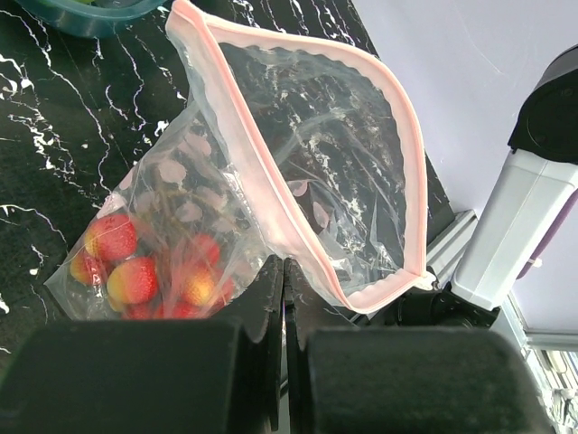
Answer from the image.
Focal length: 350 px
[request] Is it the surface at x=498, y=306 or the surface at x=502, y=152 that's closer to the camera?
[reply] surface at x=498, y=306
[request] Is it the surface at x=130, y=25 or the surface at x=515, y=20 that's closer to the camera?
[reply] surface at x=130, y=25
[request] Is it the surface at x=116, y=120 or the surface at x=83, y=310 that's closer to the camera?
[reply] surface at x=83, y=310
[request] At what distance from the camera does the surface at x=16, y=228 appear, in centimetres? No need to be exact. Leave out the unit.
[reply] 30
[request] If you measured straight from the surface at x=502, y=152 to the surface at x=83, y=310 with a ruler, what would you get, in centimetres? No need to be exact. Leave out the unit.
[reply] 68
